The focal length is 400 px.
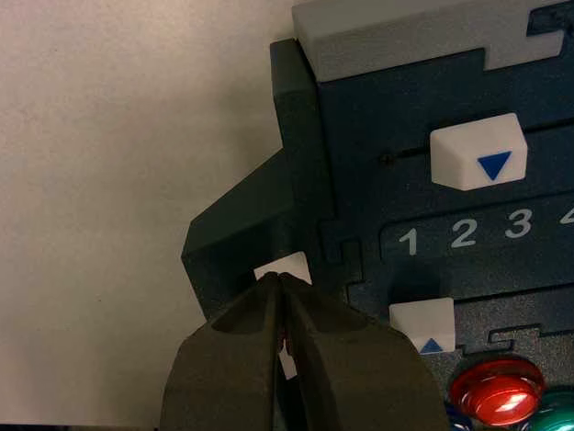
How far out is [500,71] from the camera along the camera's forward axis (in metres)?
0.087

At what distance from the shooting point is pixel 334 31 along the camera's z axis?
81 mm

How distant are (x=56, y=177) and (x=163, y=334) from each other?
12.1cm

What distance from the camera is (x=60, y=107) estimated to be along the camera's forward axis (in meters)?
0.177

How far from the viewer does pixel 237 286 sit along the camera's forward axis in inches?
4.87

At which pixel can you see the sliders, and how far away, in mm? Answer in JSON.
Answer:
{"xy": [478, 152], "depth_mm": 87}

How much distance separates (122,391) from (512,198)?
0.291 m

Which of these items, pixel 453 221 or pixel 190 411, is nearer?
pixel 190 411

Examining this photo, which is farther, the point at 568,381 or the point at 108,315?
the point at 108,315

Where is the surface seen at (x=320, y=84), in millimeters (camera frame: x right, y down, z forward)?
(7, -28, 87)

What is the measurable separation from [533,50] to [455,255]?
0.179ft

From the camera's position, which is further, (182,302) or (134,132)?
(182,302)

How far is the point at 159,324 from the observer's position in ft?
0.824

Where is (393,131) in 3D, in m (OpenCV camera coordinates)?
(0.024, -0.019, 0.093)

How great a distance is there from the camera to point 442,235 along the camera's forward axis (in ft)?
0.365

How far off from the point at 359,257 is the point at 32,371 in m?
0.280

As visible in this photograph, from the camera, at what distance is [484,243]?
0.375 feet

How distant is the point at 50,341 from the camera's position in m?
0.257
